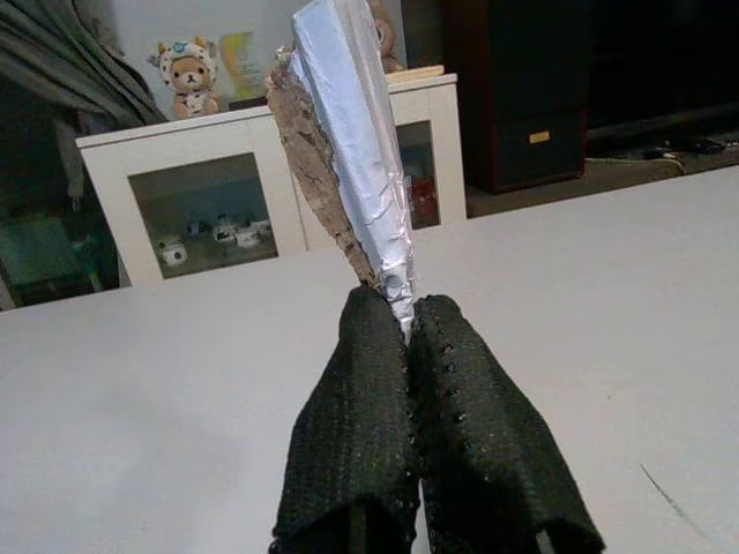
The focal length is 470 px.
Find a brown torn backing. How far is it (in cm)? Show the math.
Location: (308, 150)
Edges: (278, 64), (344, 253)
Span in the image = √((344 − 278)² + (253 − 64)²) = 200 px
Actual span ≈ 4.2 cm
Depth = focal length × actual span / span in the image = 470 × 4.2 / 200 = 9.9 cm
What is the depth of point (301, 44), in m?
0.091
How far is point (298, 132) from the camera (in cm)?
10.0
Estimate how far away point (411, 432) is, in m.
0.062
